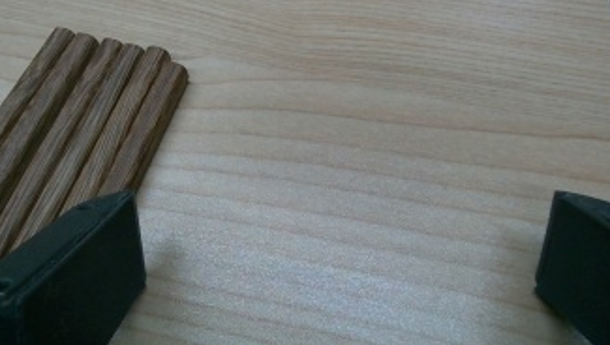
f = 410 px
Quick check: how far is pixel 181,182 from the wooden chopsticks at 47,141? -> About 3.6 centimetres
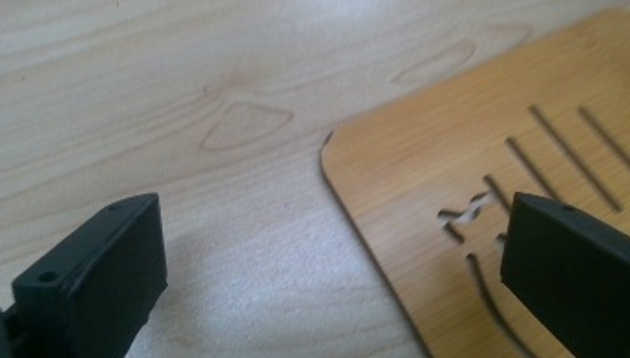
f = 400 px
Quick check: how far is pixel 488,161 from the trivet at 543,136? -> About 2.2 centimetres
